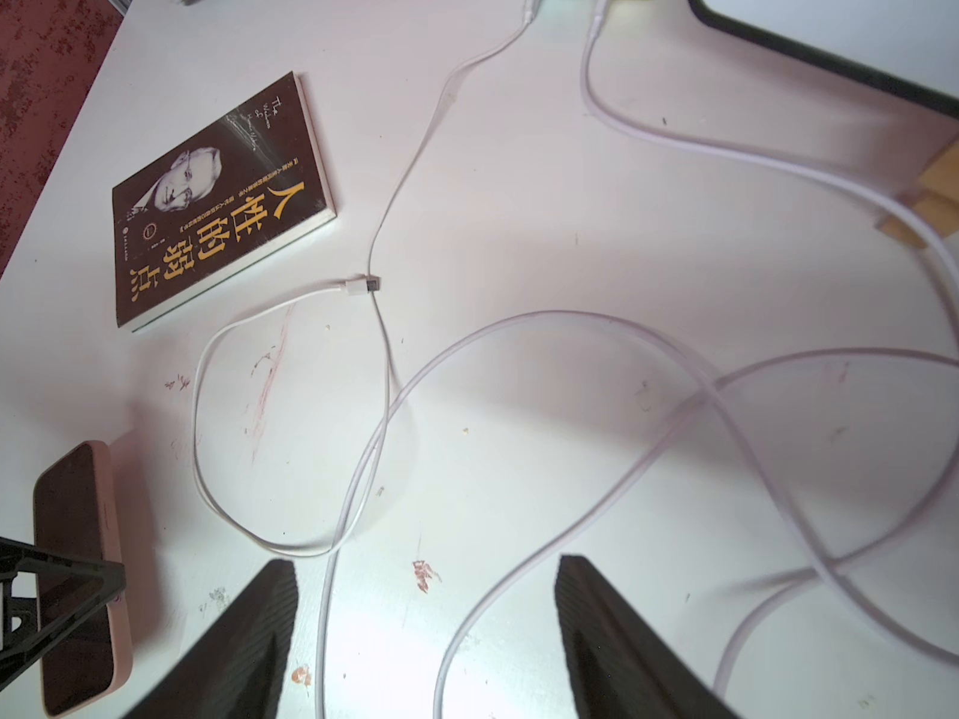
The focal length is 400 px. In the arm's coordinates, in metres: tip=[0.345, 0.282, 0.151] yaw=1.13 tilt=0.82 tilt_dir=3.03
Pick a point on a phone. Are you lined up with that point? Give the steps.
Phone: at (86, 665)
Going straight down, the gripper lands at: (507, 531)
Error right in the image ≈ -0.250 m
Error up in the image ≈ -0.076 m
Image right, in the arm's axes = (cos(yaw), sin(yaw)) = (cos(1.13), sin(1.13)) = (0.427, 0.904)
Image up, in the arm's axes = (-sin(yaw), cos(yaw)) = (-0.904, 0.427)
Move = error right * image right + error up * image up = -0.250 * (0.427, 0.904) + (-0.076) * (-0.904, 0.427) = (-0.038, -0.258) m
New position = tip + move = (0.345, 0.282) + (-0.038, -0.258) = (0.307, 0.024) m
Distance to move = sqrt((-0.038)^2 + (-0.258)^2) = 0.261 m
Lined up (within 0.02 m)? 0.261 >= 0.02, so no
